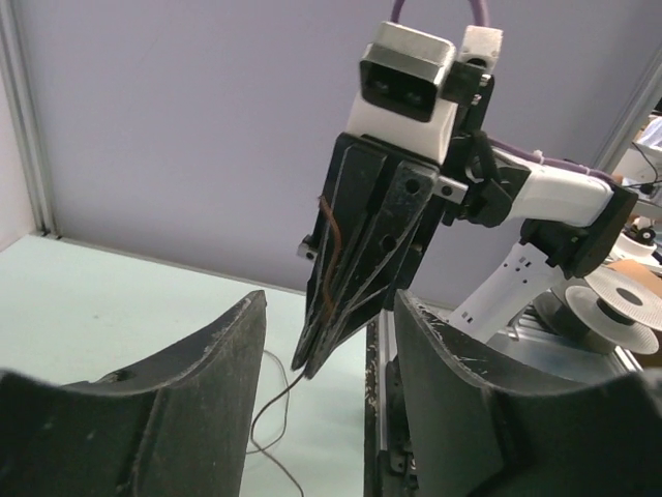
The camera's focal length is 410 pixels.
From the lens, pixel x=486, y=209 is about 33.4 cm away.
From the lens, pixel x=387, y=447 is about 58.6 cm away.
From the lens, pixel x=218, y=381 is about 8.8 cm away.
From the lens, pixel x=198, y=30 is about 65.3 cm away.
From the lens, pixel x=358, y=433 is about 60.2 cm away.
